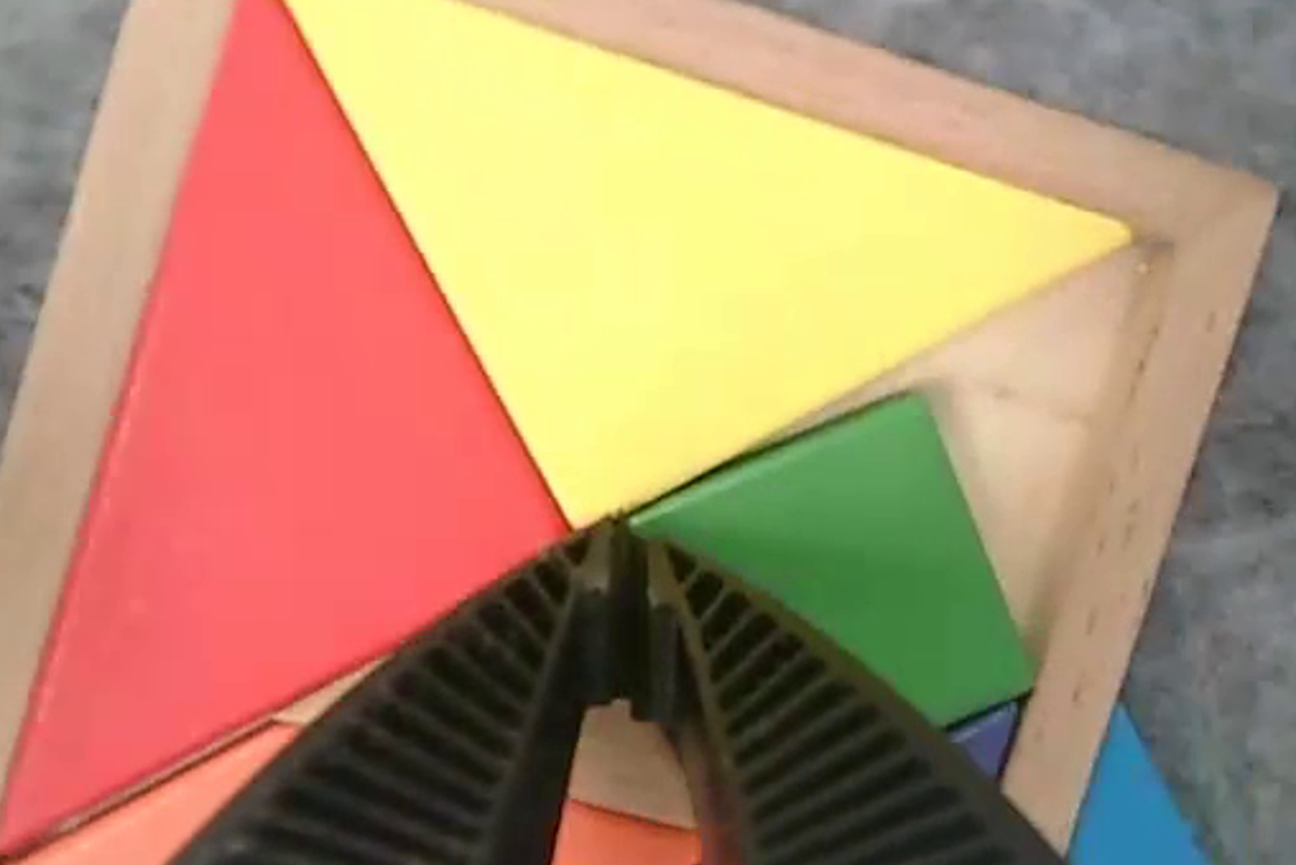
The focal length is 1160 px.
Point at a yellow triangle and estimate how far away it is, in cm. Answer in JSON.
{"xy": [651, 220], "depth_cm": 12.5}
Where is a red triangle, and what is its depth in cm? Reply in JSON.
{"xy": [269, 424], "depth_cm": 12.4}
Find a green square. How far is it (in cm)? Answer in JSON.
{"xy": [855, 539], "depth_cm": 12.7}
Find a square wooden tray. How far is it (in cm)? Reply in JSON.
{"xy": [1185, 404], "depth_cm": 13.2}
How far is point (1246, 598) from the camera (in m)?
0.137
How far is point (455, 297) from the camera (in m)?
0.124
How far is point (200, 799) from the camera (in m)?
0.125
